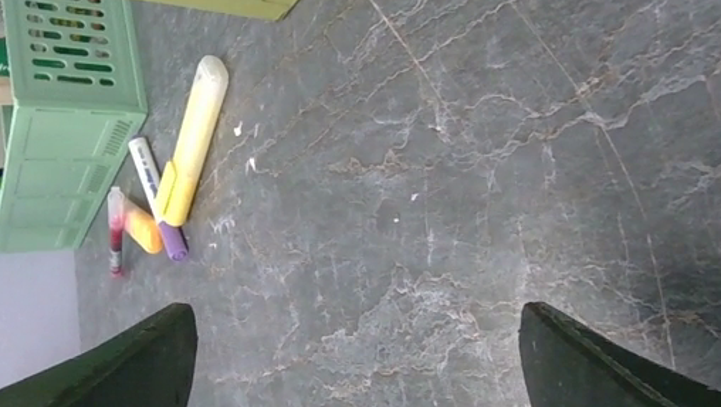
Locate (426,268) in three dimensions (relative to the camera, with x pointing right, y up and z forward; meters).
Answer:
(0.023, -0.023, 0.212)

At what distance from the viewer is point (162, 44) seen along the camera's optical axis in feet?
1.43

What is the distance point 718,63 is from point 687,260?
0.143 feet

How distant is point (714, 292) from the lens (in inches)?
5.26

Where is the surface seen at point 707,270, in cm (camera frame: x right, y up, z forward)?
(7.7, -1.5, 13.5)

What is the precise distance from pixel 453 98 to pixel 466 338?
0.255 feet

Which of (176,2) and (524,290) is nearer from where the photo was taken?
(524,290)

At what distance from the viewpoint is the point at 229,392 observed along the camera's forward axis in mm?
360

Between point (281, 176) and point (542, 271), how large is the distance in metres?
0.16

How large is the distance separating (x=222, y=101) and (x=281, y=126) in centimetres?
7.1

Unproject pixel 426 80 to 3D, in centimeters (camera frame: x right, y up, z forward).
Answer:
(2.2, 4.1, 21.0)

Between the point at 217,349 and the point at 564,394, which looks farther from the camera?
the point at 217,349

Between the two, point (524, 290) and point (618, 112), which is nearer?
point (618, 112)

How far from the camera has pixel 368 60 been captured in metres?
0.24

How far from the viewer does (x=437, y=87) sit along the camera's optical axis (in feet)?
0.68

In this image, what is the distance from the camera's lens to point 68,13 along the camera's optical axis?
1.537 ft

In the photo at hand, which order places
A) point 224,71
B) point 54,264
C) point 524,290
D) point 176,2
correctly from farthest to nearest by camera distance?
point 54,264, point 224,71, point 176,2, point 524,290

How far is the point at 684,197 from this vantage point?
13.9 cm

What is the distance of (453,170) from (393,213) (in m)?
0.03

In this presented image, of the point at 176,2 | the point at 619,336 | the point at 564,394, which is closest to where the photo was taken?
the point at 564,394

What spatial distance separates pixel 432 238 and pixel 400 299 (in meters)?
0.03

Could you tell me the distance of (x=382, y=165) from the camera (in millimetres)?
232

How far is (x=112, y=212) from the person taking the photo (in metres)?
0.46
